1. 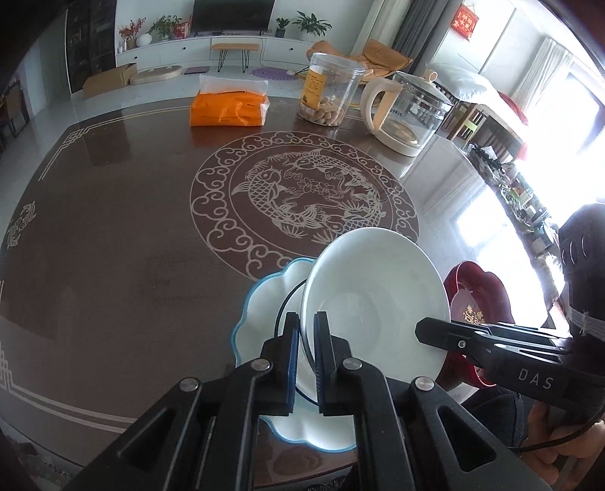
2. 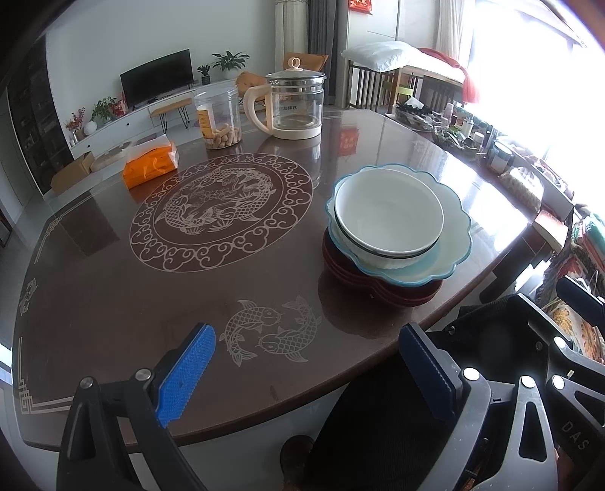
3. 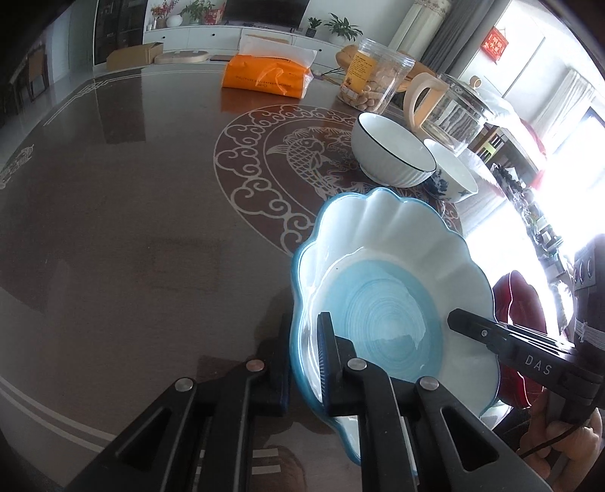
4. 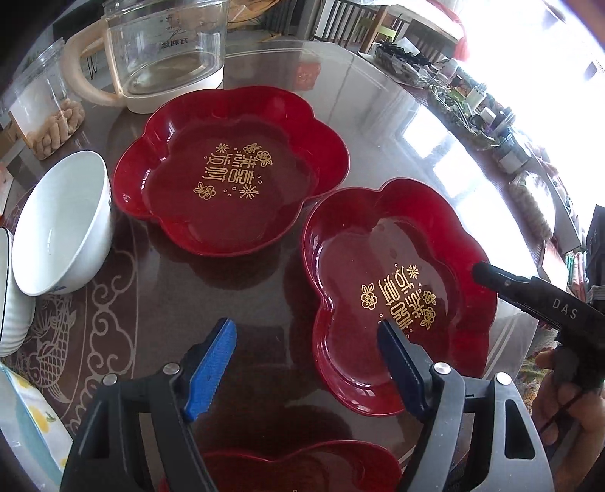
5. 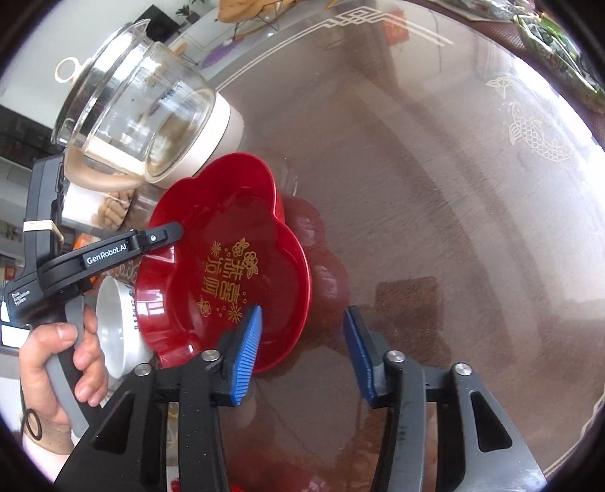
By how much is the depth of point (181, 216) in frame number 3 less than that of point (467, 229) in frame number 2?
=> 5.3 cm.
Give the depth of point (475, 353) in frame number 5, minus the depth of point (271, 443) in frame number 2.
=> -51.3 cm.
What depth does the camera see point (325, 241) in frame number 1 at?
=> 29.5 cm.
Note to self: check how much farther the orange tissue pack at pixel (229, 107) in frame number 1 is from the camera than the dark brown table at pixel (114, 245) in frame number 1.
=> 12.7 cm.
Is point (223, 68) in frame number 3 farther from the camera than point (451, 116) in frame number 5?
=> Yes.
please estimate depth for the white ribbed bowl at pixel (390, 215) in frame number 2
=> 23.7 cm.
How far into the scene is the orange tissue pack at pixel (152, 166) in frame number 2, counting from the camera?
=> 43.4 cm.
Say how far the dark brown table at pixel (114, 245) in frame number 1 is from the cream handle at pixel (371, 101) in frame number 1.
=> 52.0 cm.
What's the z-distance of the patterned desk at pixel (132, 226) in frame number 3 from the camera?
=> 15.0 cm.
